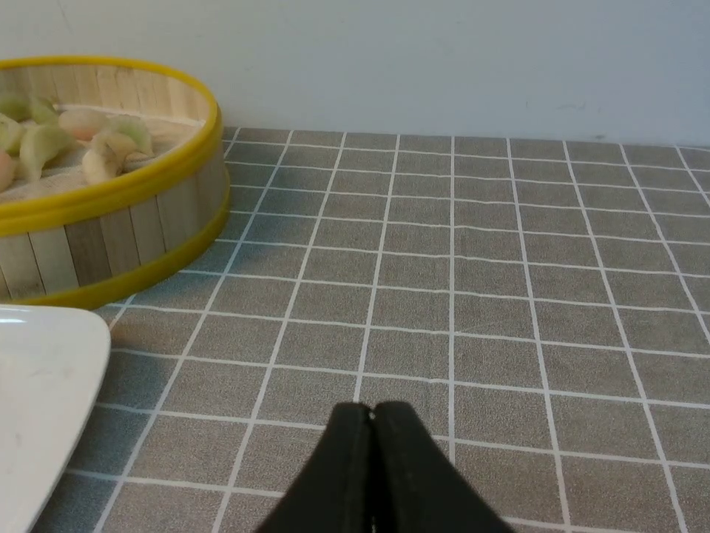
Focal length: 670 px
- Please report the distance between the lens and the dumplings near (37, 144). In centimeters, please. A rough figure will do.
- Approximately 40 cm.
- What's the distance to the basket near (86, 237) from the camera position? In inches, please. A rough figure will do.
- Approximately 14 in.
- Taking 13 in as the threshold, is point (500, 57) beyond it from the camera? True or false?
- True.
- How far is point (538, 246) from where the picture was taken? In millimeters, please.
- Approximately 438 mm.
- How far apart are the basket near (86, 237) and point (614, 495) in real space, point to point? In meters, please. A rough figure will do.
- Approximately 0.28 m.
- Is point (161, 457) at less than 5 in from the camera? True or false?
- False.
